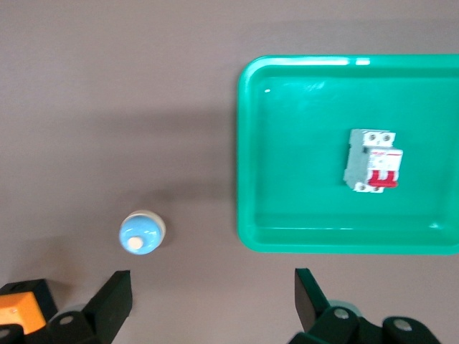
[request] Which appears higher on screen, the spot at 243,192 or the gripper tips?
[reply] the spot at 243,192
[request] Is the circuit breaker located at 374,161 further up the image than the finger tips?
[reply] yes
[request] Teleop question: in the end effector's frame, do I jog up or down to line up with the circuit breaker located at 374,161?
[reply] up
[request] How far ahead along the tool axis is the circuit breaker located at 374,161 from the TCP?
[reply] about 6.3 inches
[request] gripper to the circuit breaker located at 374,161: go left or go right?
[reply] right
